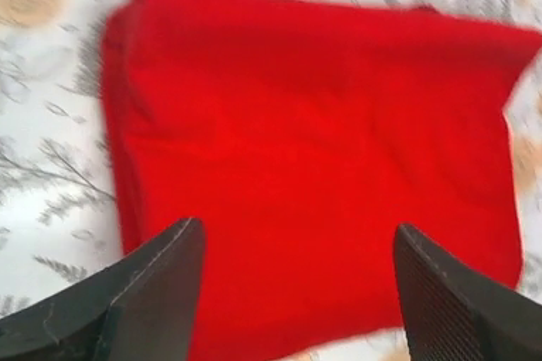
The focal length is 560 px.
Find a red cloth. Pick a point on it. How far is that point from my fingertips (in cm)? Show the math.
Where the fingertips would meet: pixel (293, 233), depth: about 14.9 cm
Red cloth: pixel (307, 126), depth: about 28.9 cm
Forward = object depth - fingertip depth = 28.9 - 14.9 = 14.0 cm
Right of the fingertips: about 0.6 cm
Down from the fingertips: about -3.9 cm
Straight-line distance = sqrt(forward^2 + right^2 + down^2) = sqrt(14.0^2 + 0.6^2 + (-3.9)^2) = 14.5 cm
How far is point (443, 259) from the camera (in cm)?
11.1
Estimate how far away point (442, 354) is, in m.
0.10
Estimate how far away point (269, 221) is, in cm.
27.8
